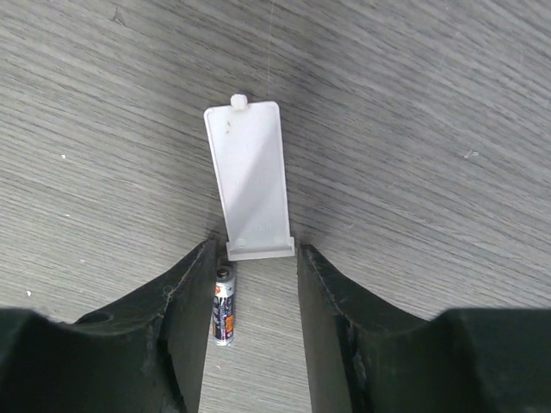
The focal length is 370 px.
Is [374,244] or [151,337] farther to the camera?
[374,244]

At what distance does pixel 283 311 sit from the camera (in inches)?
6.80

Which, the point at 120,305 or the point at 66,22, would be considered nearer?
the point at 120,305

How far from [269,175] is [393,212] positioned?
1.96 inches

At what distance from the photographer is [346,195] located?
0.450 ft

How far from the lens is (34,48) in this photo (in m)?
0.11

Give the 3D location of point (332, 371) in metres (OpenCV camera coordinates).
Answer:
(0.011, 0.032, 0.073)

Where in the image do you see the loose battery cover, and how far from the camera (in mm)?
(250, 181), 132 mm

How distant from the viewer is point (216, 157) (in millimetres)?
126

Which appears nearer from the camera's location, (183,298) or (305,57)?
(183,298)

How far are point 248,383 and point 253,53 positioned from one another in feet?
0.57

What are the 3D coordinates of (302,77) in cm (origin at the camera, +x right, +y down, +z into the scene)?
(0.8, -3.9, 11.3)

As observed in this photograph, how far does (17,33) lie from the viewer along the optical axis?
10.4 cm

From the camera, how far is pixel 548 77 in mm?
114

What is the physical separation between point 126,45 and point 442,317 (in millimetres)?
109

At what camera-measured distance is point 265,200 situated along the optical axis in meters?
0.14

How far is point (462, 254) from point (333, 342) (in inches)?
4.21

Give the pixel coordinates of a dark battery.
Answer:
(224, 307)

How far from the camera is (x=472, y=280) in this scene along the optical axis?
0.536 ft
